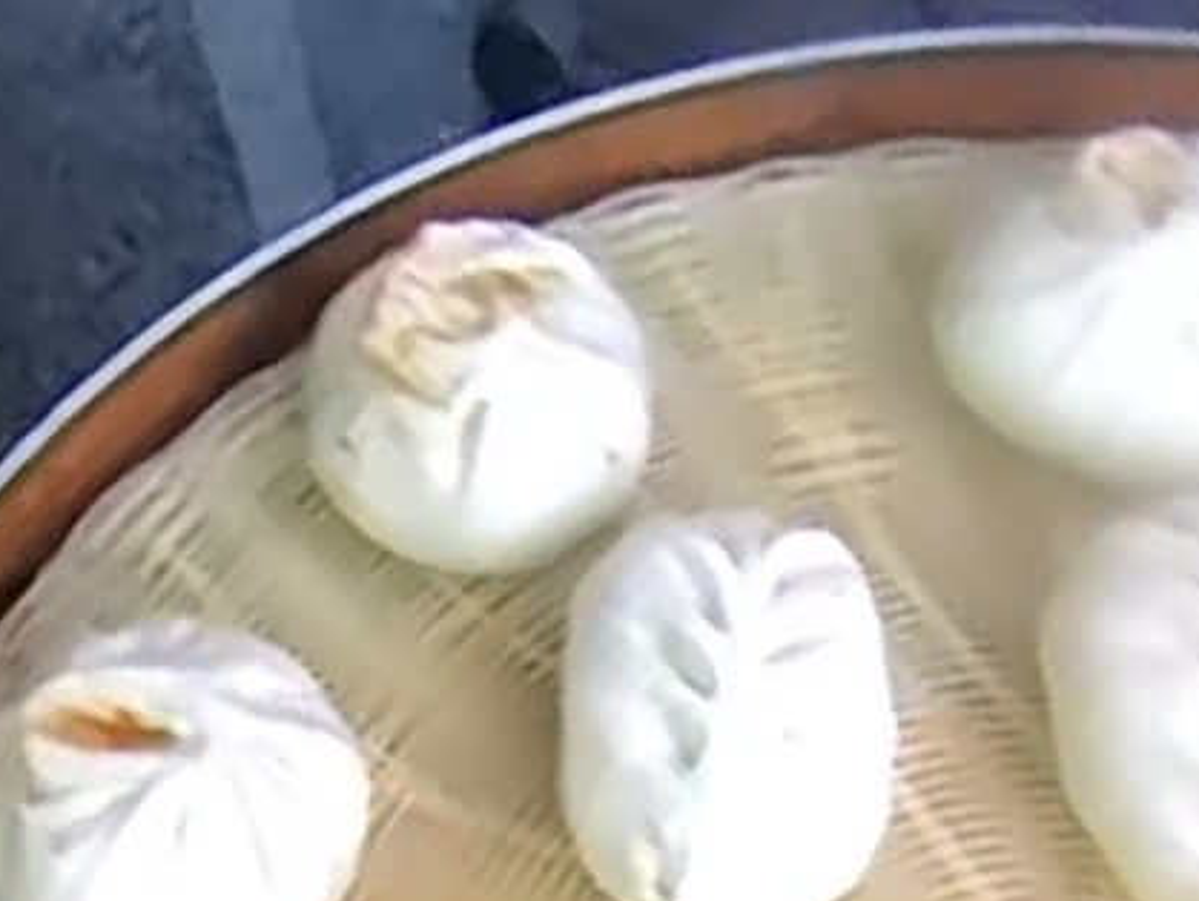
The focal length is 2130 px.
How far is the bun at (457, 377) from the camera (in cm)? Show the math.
Endpoints: (472, 218), (472, 577)
Actual span ≈ 7.2 cm
Span in the image = 577 - 218 = 359 px
Distance = focal length * actual span / span in the image = 2130 * 7.2 / 359 = 42.7 cm
